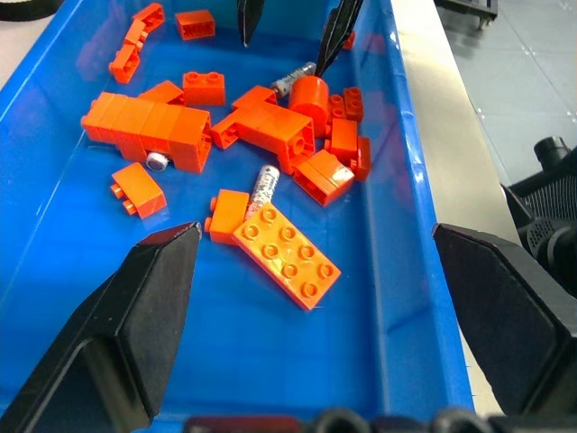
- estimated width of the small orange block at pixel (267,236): 29 mm.
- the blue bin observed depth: 183 mm.
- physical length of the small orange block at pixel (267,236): 57 mm.
